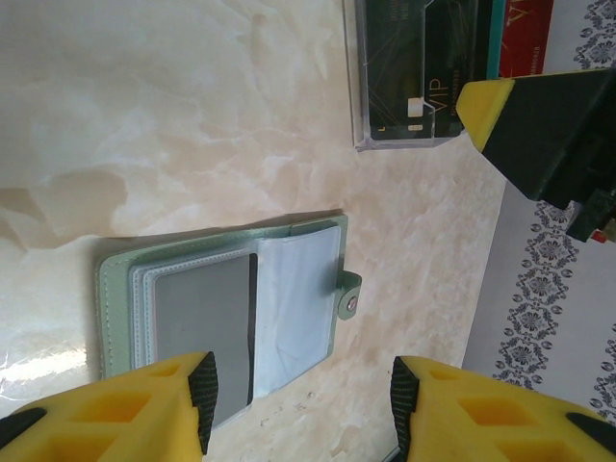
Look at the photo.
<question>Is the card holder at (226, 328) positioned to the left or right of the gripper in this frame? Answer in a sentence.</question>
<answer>For alignment with the card holder, the direction of travel is left.</answer>
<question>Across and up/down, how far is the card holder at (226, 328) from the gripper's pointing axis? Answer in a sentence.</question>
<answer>To line the gripper up with the card holder at (226, 328) in its own frame, it should move 3.6 centimetres to the left and 4.5 centimetres down.</answer>
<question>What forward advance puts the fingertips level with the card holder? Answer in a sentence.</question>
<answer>In the pointing direction, the distance still to close between the jaws and the card holder is 7.0 centimetres.</answer>
